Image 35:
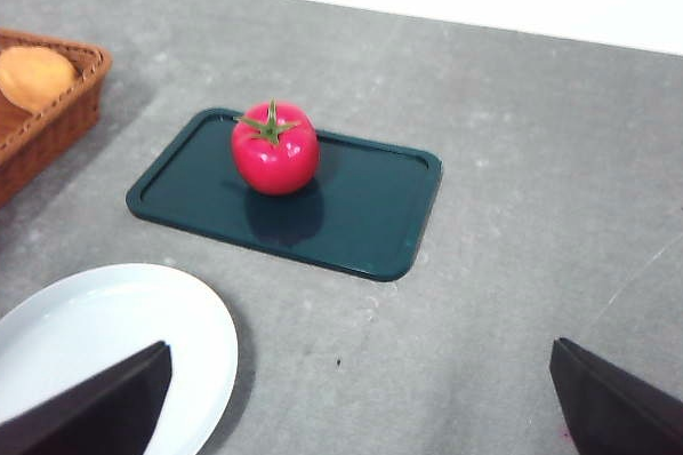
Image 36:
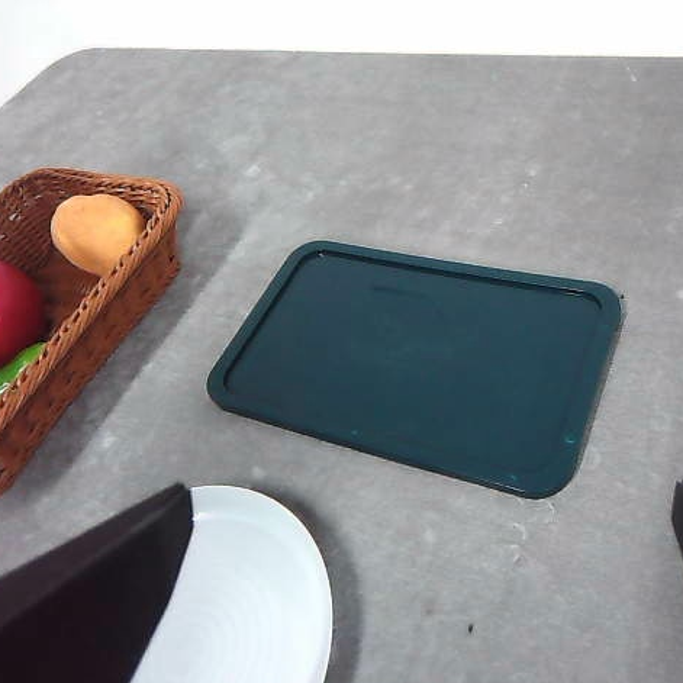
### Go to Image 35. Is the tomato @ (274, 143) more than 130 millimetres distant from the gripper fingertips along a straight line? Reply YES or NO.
YES

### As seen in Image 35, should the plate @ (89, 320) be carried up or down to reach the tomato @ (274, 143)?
up

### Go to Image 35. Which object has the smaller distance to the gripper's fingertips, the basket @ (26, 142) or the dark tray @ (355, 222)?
dark tray

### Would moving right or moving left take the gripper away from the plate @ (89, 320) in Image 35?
right

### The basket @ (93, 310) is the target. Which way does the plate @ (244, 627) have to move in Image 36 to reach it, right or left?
left

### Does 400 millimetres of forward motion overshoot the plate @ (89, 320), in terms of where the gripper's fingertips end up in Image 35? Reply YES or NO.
YES

